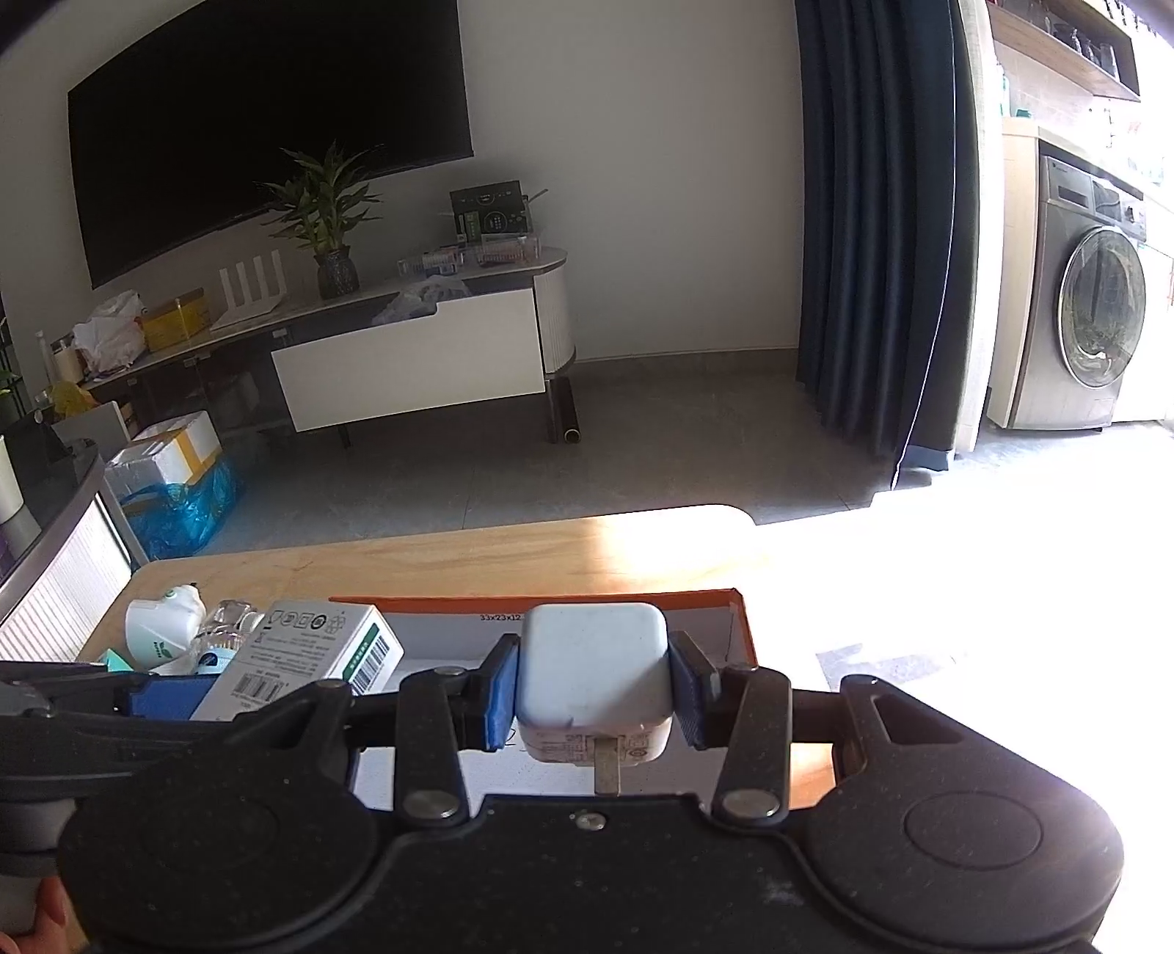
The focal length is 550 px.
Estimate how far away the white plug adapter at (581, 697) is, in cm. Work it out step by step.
Actual span ~ 3.2 cm
Edge pixels: (515, 699), (671, 696)
Span in the image = sqrt((671 - 515)**2 + (699 - 696)**2) = 156 px
Distance from the camera = focal length * actual span / span in the image = 550 * 3.2 / 156 = 11.3 cm
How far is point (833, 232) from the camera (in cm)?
111.3
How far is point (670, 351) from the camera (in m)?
1.536
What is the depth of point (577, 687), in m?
0.111
